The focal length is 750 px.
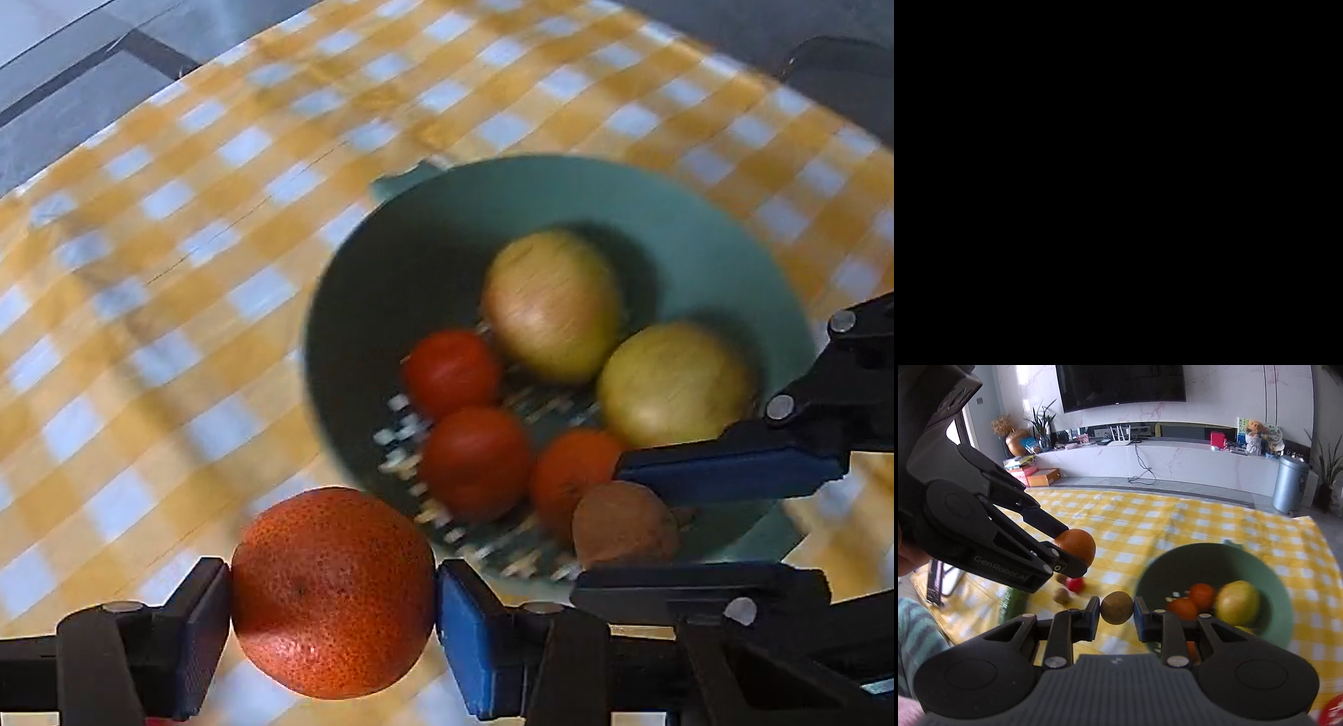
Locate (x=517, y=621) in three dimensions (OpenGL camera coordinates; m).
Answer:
(0.012, -0.041, -0.114)

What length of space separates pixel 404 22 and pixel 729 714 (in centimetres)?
55.3

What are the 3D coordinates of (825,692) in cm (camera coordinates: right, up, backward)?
(4.6, -3.8, -7.4)

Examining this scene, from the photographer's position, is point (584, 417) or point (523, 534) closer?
point (523, 534)

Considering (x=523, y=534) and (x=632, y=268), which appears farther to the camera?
(x=632, y=268)

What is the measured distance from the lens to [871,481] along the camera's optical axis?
12.25 inches

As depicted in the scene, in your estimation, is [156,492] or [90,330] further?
[90,330]

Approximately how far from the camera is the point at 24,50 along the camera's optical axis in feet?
4.449

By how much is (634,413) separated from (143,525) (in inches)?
8.63

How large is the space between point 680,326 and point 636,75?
264 millimetres

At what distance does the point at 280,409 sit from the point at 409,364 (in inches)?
2.82

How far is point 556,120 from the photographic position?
0.455m

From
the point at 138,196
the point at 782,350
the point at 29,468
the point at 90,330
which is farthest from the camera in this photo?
the point at 138,196

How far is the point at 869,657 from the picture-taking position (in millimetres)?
100

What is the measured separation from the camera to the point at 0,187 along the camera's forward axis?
1.097 meters

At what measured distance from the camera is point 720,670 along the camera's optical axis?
8.4cm

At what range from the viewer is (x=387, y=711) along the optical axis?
0.875ft

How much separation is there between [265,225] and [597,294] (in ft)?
0.673

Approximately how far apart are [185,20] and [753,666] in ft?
5.176

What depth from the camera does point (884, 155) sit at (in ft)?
1.439

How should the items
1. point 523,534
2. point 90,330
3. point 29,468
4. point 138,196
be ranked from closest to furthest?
point 523,534, point 29,468, point 90,330, point 138,196

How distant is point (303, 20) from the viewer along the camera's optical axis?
0.554 metres

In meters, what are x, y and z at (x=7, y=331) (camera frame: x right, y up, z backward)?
(-0.255, 0.021, -0.385)
